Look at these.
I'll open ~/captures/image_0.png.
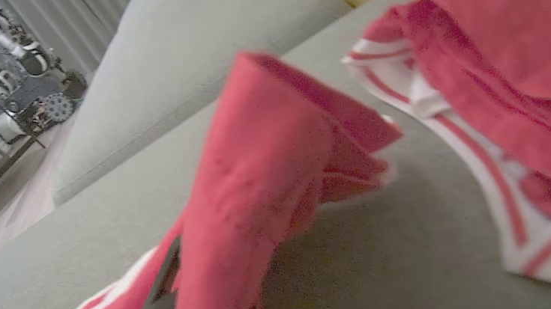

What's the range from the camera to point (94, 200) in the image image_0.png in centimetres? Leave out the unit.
32.8
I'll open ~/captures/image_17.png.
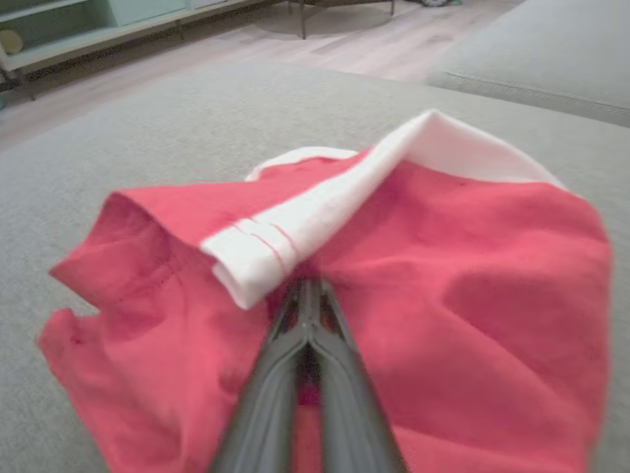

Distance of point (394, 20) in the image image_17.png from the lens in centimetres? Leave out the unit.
214.2
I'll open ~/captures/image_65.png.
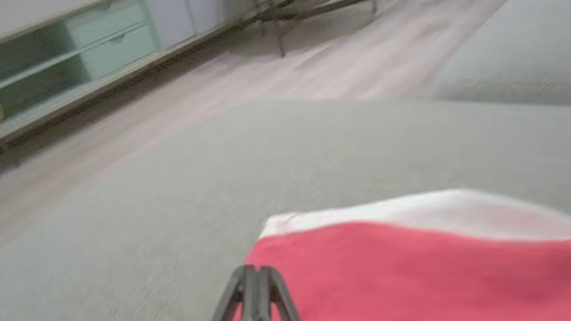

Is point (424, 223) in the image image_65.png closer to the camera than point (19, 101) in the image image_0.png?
yes
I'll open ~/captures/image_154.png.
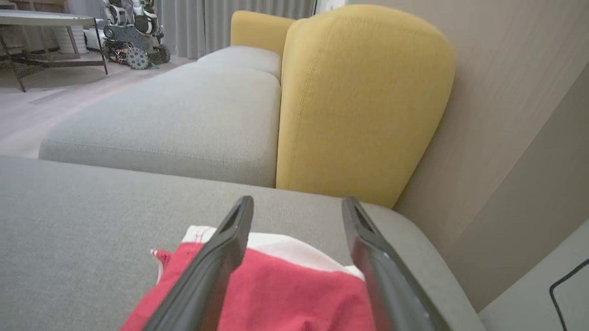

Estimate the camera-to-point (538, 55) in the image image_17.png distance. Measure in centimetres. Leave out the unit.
48.1
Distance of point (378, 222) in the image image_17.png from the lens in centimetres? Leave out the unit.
13.3
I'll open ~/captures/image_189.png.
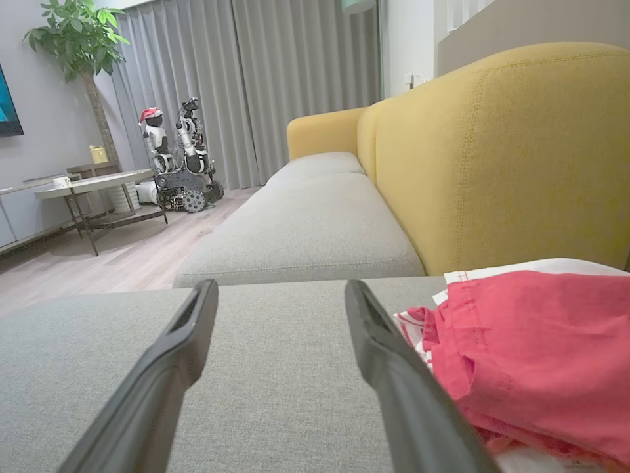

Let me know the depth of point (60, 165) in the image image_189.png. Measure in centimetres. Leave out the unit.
262.8
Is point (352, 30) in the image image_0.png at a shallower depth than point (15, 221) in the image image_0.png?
yes
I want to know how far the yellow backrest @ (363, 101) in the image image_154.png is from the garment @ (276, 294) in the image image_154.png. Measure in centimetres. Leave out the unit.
36.4
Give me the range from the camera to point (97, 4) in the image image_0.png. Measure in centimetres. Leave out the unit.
318.3
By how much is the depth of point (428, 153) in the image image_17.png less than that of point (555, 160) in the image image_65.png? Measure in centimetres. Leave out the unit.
14.3
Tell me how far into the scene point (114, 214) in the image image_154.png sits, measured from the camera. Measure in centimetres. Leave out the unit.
29.3
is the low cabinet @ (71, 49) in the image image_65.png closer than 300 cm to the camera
yes
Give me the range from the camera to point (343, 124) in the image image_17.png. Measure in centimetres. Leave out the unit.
29.5
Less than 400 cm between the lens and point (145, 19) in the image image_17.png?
yes
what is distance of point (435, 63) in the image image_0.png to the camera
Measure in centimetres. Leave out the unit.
17.7
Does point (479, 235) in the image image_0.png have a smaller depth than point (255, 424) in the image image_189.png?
yes
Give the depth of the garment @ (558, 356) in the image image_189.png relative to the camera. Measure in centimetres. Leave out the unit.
21.1
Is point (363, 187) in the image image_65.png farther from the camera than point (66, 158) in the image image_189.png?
no
